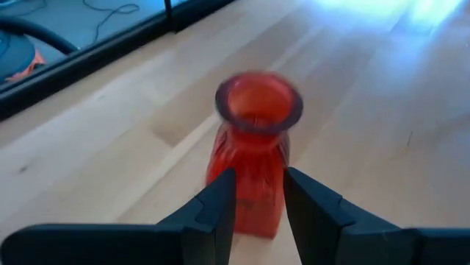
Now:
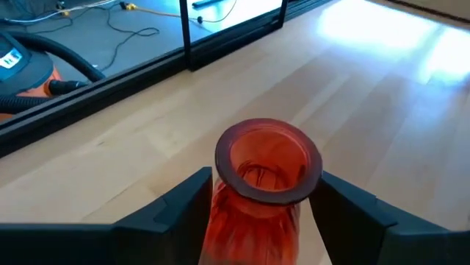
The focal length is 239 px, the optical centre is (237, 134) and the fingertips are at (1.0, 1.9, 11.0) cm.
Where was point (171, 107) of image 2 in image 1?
[158, 65]
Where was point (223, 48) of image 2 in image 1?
[203, 9]
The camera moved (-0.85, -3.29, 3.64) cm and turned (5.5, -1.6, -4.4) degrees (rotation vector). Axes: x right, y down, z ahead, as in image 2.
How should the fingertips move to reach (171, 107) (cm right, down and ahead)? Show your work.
Match in image 1: (158, 65)
Lens distortion: small
With the camera's turn undone = (158, 65) rotated by (-5.5, 1.6, 4.4) degrees = (172, 84)
Disparity in y = 84 - 107 = -23 px
Pixels from centre = 84 - 134 = -50 px
Depth = (focal length * move down - pixels from centre * move ahead) / disparity = (239 * (-3.29) - (-50) * 3.64) / (-23) = (-786.31 - (-182)) / (-23) = -604.31 / (-23) = 26.3 cm
Right of the camera = (x - centre x) * depth / focal length = (171 - 237) * 26.3 / 239 = -7.3 cm
Down from the camera = (y - centre y) * depth / focal length = (107 - 134) * 26.3 / 239 = -3.0 cm
From the fingertips = (right, down, depth) - fingertips = (-7.3, -3.0, 26.3) - (1.0, 1.9, 11.0) = (-8.3, -4.9, 15.3) cm
Between the fingers? no
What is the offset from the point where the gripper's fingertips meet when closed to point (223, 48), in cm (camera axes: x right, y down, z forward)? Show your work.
Match in image 1: (203, 9)
Lens distortion: small
With the camera's turn undone = (203, 9) rotated by (-5.5, 1.6, 4.4) degrees = (219, 35)
Disparity in y = 35 - 48 = -13 px
Pixels from centre = 35 - 134 = -99 px
Depth = (focal length * move down - pixels from centre * move ahead) / disparity = (239 * (-3.29) - (-99) * 3.64) / (-13) = (-786.31 - (-360.36)) / (-13) = -425.95 / (-13) = 32.8 cm
Right of the camera = (x - centre x) * depth / focal length = (223 - 237) * 32.8 / 239 = -1.9 cm
Down from the camera = (y - centre y) * depth / focal length = (48 - 134) * 32.8 / 239 = -11.8 cm
From the fingertips = (right, down, depth) - fingertips = (-1.9, -11.8, 32.8) - (1.0, 1.9, 11.0) = (-2.9, -13.7, 21.8) cm
Between the fingers? no
